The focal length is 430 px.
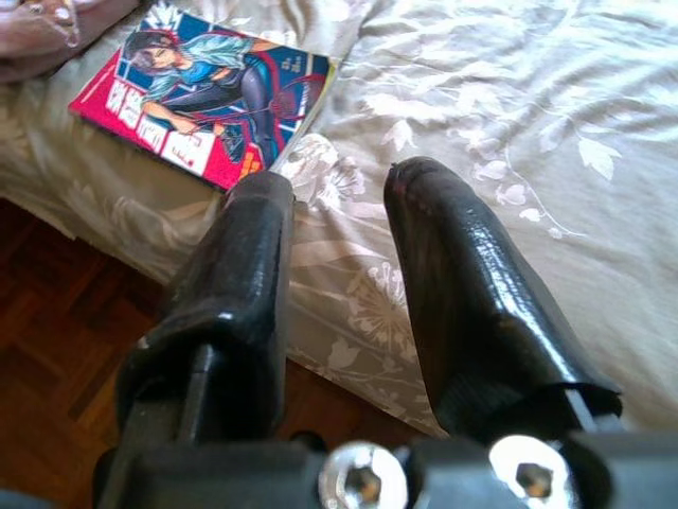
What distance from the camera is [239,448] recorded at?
5.5cm

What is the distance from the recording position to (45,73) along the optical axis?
43.7 cm

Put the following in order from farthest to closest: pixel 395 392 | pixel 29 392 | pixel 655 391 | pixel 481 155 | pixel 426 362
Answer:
pixel 29 392 → pixel 395 392 → pixel 481 155 → pixel 655 391 → pixel 426 362

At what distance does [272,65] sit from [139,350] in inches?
15.23

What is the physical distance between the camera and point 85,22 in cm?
42.6

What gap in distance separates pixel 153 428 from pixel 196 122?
0.372 meters

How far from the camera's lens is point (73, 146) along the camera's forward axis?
0.417 meters

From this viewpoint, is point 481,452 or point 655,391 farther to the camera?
point 655,391

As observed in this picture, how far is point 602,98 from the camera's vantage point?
15.73 inches

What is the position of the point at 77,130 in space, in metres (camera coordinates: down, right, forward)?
(-0.115, -0.252, 0.415)

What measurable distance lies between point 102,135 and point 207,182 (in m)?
0.124

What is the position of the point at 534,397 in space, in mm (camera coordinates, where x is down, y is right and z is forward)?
(25, 33, 70)

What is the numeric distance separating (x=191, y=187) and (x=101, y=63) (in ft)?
0.584

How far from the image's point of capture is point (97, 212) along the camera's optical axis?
1.453 feet

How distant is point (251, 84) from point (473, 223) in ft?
1.240

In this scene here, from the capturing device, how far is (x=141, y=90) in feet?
1.343

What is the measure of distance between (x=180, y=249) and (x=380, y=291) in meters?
0.190

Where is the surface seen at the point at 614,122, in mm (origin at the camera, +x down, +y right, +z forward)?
(-116, 257, 389)

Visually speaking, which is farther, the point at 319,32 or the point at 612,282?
the point at 319,32

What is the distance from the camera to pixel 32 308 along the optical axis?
0.841 metres

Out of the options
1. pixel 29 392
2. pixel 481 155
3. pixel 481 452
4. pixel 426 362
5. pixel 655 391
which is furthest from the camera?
pixel 29 392

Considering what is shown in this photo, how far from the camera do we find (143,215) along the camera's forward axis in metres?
0.402

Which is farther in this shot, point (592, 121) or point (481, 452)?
point (592, 121)
